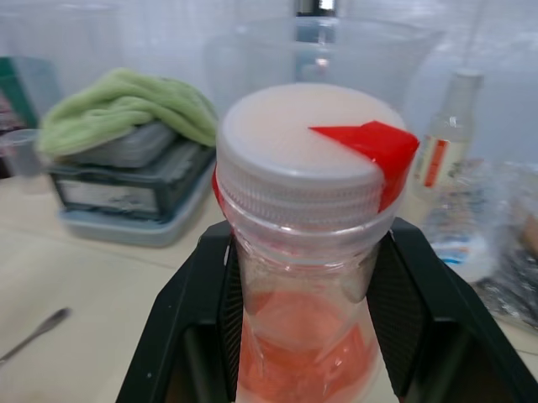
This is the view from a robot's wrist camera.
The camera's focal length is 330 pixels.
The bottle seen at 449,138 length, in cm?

18.0

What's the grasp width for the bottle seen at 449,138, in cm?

6.0

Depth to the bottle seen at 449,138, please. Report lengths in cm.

45.9

